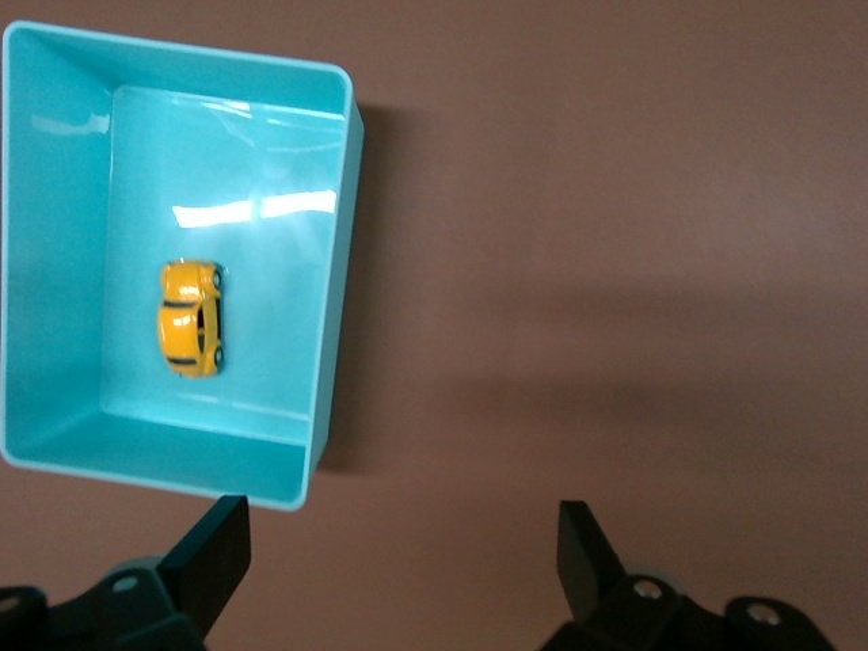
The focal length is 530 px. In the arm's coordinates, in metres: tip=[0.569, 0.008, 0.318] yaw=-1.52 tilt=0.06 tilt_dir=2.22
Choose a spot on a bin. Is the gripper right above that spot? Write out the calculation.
Bin: at (56, 163)
Where the gripper would land: (443, 357)
Error right in the image ≈ -0.304 m
Error up in the image ≈ 0.171 m
Image right, in the arm's axes = (cos(yaw), sin(yaw)) = (cos(-1.52), sin(-1.52)) = (0.051, -0.999)
Image up, in the arm's axes = (-sin(yaw), cos(yaw)) = (0.999, 0.051)
Move = error right * image right + error up * image up = -0.304 * (0.051, -0.999) + 0.171 * (0.999, 0.051) = (0.155, 0.312) m
New position = tip + move = (0.569, 0.008) + (0.155, 0.312) = (0.724, 0.320) m
Distance to move = sqrt(0.155^2 + 0.312^2) = 0.348 m
Lined up (within 0.02 m)? 0.348 >= 0.02, so no
